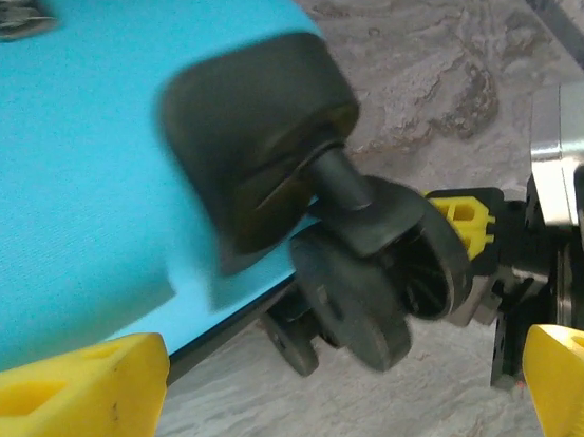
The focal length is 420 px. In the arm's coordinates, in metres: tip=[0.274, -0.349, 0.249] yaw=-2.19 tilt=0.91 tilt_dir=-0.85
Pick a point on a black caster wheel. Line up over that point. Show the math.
Black caster wheel: at (349, 292)
Going straight down, the gripper lands at: (250, 373)
Offset right in the picture: about 0.012 m
Offset up in the picture: about 0.021 m
Picture right, in the arm's axes = (cos(yaw), sin(yaw)) = (cos(-2.19), sin(-2.19)) = (-0.580, -0.814)
Picture up, in the arm's axes = (-sin(yaw), cos(yaw)) = (0.814, -0.580)
Move = offset right * picture right + offset up * picture up = 0.012 * (-0.580, -0.814) + 0.021 * (0.814, -0.580) = (0.010, -0.022) m
Target = tip + move = (0.274, -0.349) + (0.010, -0.022) = (0.284, -0.371) m
Distance to move = sqrt(0.010^2 + (-0.022)^2) = 0.024 m
Already lined up (within 0.02 m)? 0.024 >= 0.02, so no
